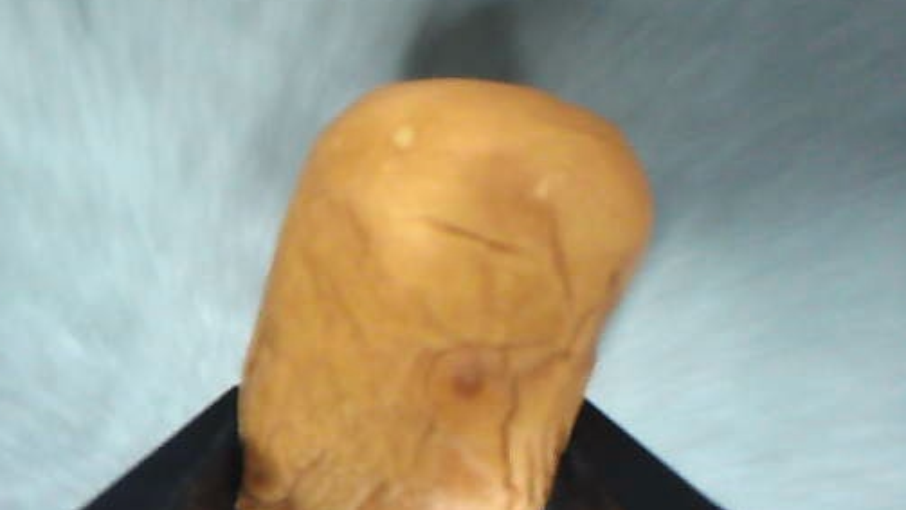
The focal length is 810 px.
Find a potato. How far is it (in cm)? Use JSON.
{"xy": [469, 226], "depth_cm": 9.1}
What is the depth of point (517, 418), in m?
0.093
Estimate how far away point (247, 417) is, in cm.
10.9
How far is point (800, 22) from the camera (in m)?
0.137
